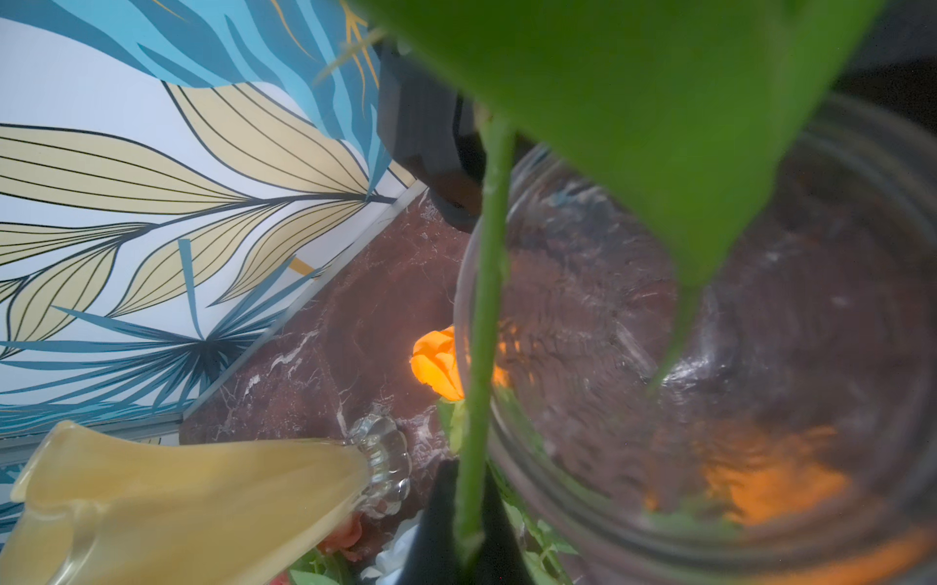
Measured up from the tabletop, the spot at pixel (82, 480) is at 22 cm.
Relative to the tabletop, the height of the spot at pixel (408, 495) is 0 cm.
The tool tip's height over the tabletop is 18 cm.
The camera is 26 cm above the tabletop.
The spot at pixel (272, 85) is 15 cm above the tabletop.
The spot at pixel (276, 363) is 0 cm above the tabletop.
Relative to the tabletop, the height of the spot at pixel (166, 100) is 20 cm.
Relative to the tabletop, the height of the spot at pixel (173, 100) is 19 cm.
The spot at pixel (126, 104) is 22 cm above the tabletop.
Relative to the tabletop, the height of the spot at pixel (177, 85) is 20 cm.
